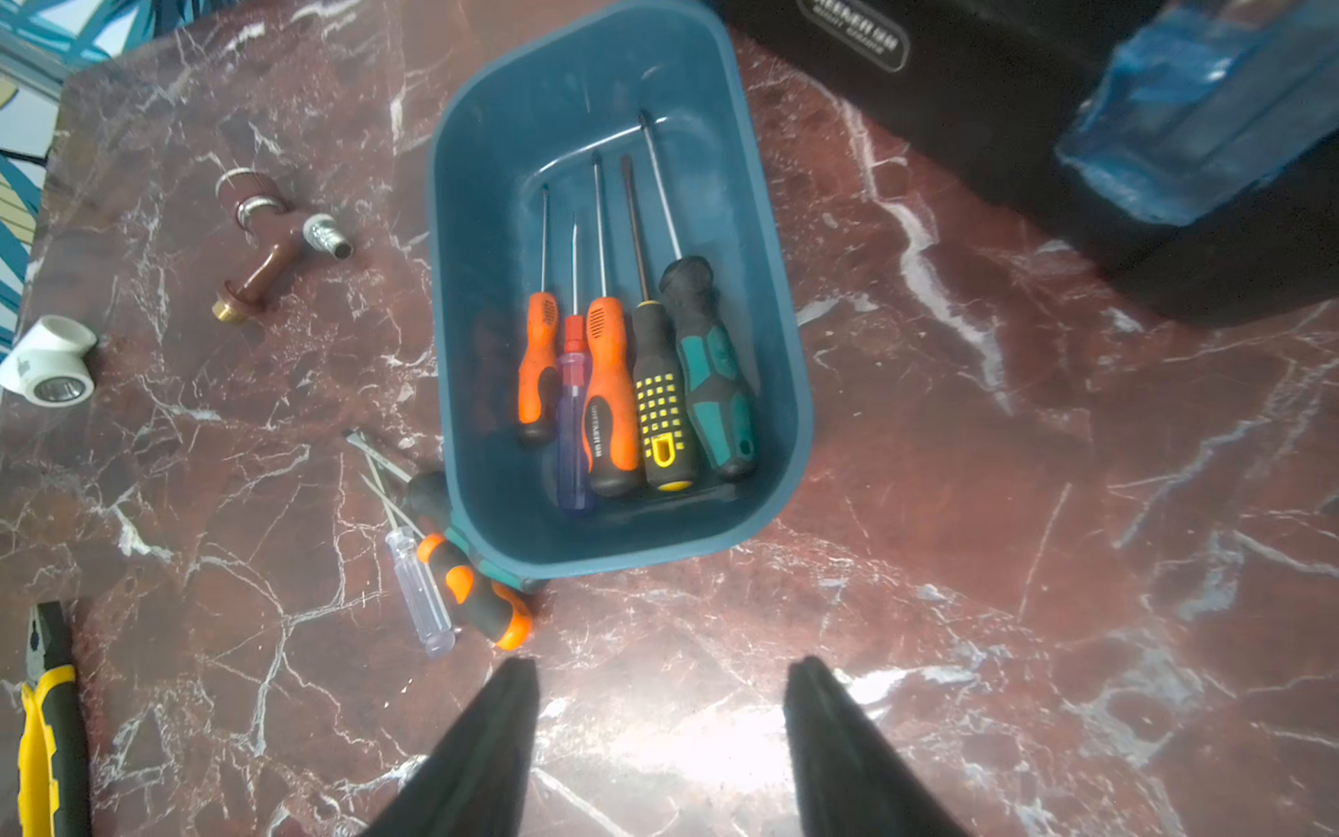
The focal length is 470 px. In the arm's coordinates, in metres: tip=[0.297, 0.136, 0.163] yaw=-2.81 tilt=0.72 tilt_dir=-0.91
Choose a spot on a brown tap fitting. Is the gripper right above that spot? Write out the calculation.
Brown tap fitting: at (281, 228)
Going straight down, the gripper lands at: (744, 585)
Offset right in the image ≈ -0.330 m
Offset up in the image ≈ 0.226 m
Image right, in the arm's axes = (cos(yaw), sin(yaw)) = (cos(-2.81), sin(-2.81)) = (-0.946, -0.326)
Image up, in the arm's axes = (-sin(yaw), cos(yaw)) = (0.326, -0.946)
Move = offset right × image right + offset up × image up = -0.330 × (-0.946, -0.326) + 0.226 × (0.326, -0.946) = (0.386, -0.106) m
Target = tip + move = (0.297, 0.136) + (0.386, -0.106) = (0.683, 0.030) m
Distance to move = √(0.386² + (-0.106)²) = 0.400 m
Lined up (within 0.02 m)? 0.400 ≥ 0.02, so no
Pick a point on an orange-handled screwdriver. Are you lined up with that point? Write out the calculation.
Orange-handled screwdriver: at (541, 381)
Going straight down, the gripper lands at: (744, 585)
Offset right in the image ≈ -0.105 m
Offset up in the image ≈ 0.100 m
Image right, in the arm's axes = (cos(yaw), sin(yaw)) = (cos(-2.81), sin(-2.81)) = (-0.946, -0.326)
Image up, in the arm's axes = (-sin(yaw), cos(yaw)) = (0.326, -0.946)
Move = offset right × image right + offset up × image up = -0.105 × (-0.946, -0.326) + 0.100 × (0.326, -0.946) = (0.132, -0.060) m
Target = tip + move = (0.297, 0.136) + (0.132, -0.060) = (0.429, 0.076) m
Distance to move = √(0.132² + (-0.060)²) = 0.145 m
Lined up (within 0.02 m)? 0.145 ≥ 0.02, so no
